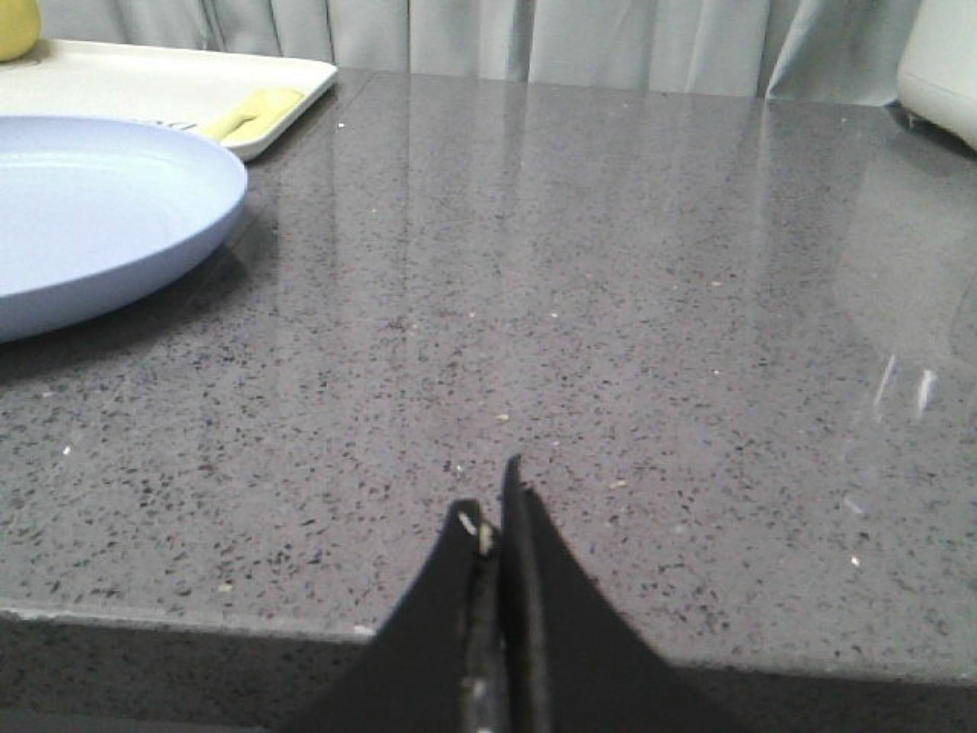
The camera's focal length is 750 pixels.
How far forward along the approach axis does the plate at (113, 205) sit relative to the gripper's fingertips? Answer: 0.276 m
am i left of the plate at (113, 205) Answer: no
